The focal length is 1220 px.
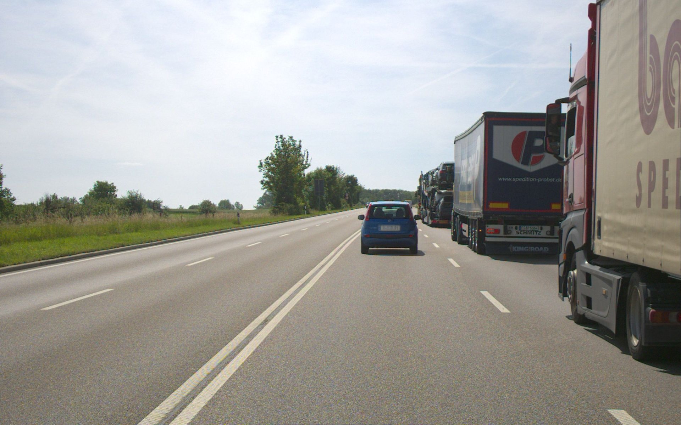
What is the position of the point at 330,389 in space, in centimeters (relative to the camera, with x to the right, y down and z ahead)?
(-6, 148, 992)

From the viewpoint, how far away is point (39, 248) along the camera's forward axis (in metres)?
30.9

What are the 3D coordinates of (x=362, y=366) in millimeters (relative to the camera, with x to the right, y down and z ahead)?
(224, 1458, 11278)

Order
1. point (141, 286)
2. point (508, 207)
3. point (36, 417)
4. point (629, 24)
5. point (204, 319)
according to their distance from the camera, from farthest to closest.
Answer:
point (508, 207) → point (141, 286) → point (204, 319) → point (629, 24) → point (36, 417)

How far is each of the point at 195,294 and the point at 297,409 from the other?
11170 millimetres

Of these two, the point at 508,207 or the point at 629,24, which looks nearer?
the point at 629,24

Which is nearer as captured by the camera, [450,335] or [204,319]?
[450,335]

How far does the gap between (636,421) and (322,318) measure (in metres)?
7.66

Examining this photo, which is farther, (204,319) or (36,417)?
(204,319)

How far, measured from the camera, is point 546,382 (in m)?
10.5

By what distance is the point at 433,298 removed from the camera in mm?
19543

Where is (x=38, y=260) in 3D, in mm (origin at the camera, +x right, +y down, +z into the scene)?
(-6901, 1188, 27975)

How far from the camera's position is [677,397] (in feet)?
32.0

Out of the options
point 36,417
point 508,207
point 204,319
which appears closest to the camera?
point 36,417

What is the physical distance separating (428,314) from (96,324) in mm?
4531

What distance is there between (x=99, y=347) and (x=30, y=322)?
9.64 ft

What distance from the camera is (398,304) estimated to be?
59.8 feet

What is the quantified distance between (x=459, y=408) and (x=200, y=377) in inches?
100.0

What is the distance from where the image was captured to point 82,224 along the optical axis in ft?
136

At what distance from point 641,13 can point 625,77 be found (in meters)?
0.92

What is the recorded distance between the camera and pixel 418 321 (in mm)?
15746

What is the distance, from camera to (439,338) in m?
13.8

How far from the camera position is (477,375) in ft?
35.6
